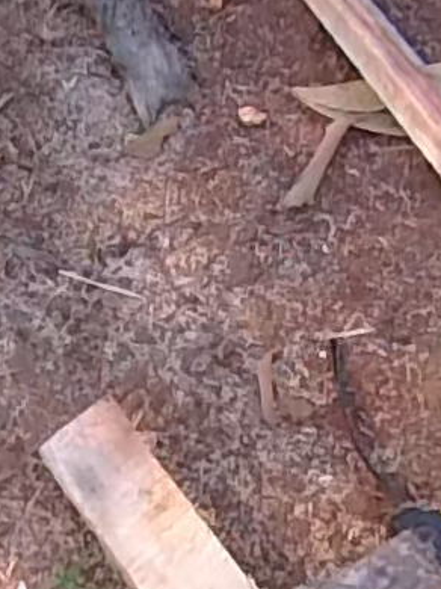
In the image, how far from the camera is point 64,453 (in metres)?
0.536

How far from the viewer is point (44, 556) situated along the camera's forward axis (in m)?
0.550

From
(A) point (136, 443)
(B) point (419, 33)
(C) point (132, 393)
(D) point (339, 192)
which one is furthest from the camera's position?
(B) point (419, 33)

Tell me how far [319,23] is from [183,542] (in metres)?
0.472

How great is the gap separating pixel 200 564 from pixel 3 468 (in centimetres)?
14.9

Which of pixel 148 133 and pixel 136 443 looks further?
pixel 148 133

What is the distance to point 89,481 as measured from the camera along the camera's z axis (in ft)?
1.733

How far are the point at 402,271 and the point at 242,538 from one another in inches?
9.00

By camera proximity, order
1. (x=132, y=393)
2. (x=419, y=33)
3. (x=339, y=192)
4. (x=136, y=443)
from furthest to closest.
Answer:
(x=419, y=33)
(x=339, y=192)
(x=132, y=393)
(x=136, y=443)

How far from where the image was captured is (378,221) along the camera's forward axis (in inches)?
26.46

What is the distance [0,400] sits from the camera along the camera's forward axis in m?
0.594

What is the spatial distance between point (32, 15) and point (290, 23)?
0.238 m

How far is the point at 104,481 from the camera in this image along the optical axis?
0.528 meters

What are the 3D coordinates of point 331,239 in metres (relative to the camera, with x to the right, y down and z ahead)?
(0.085, -0.043, 0.663)

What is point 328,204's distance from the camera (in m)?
0.676

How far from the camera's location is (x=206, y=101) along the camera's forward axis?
2.360ft

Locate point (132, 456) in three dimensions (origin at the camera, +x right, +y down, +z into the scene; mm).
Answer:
(-54, 98, 535)

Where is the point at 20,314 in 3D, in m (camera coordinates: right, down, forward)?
(-0.145, 0.014, 0.626)

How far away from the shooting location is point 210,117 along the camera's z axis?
712 millimetres

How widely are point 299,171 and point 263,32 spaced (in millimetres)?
157

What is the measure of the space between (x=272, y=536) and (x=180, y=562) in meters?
0.072

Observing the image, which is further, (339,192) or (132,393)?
(339,192)
